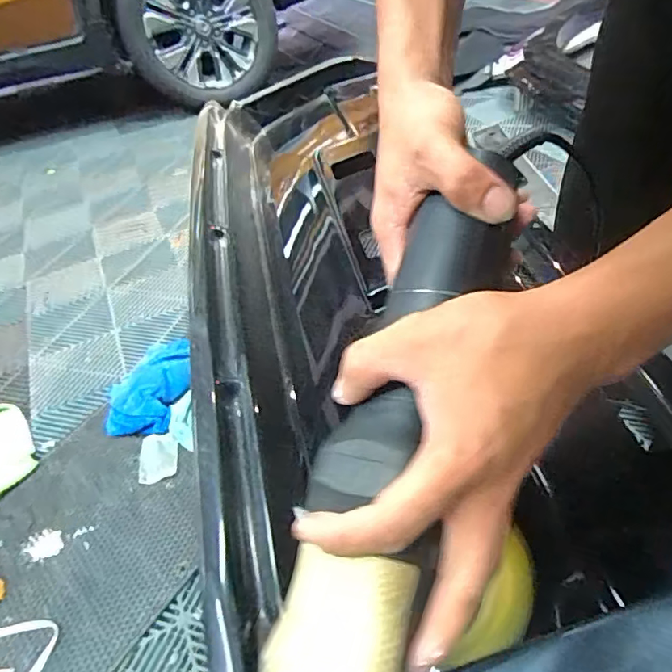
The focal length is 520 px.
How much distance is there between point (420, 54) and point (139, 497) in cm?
85.6

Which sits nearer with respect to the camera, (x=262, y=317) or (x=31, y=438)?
(x=262, y=317)

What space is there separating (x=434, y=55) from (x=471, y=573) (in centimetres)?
29.3

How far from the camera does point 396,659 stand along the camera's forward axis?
200mm

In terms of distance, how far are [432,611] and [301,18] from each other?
2.600 m

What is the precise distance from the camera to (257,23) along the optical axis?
2223 millimetres

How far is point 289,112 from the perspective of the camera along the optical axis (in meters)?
0.983

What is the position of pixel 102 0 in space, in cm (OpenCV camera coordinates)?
(-74.1, -109.2, 196.4)

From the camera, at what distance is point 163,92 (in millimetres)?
2235

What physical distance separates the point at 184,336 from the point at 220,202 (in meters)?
0.597

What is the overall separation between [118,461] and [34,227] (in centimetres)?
104.2

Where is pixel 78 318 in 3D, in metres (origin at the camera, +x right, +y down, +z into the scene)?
(-0.606, -0.029, 1.374)

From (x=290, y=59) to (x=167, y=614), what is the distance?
224.7 cm

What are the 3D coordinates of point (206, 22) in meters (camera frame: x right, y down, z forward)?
(-0.450, -1.142, 2.125)

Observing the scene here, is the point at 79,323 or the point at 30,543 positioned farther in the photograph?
the point at 79,323

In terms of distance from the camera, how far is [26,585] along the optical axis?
0.846 meters

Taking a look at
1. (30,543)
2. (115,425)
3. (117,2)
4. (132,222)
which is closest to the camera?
(30,543)

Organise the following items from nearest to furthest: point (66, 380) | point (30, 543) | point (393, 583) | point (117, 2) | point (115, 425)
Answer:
point (393, 583) < point (30, 543) < point (115, 425) < point (66, 380) < point (117, 2)

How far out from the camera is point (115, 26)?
203.0 centimetres

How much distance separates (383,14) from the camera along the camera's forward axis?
0.342m

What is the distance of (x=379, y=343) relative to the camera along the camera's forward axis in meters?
0.231

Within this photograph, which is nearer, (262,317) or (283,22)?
(262,317)

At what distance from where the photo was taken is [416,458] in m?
0.205
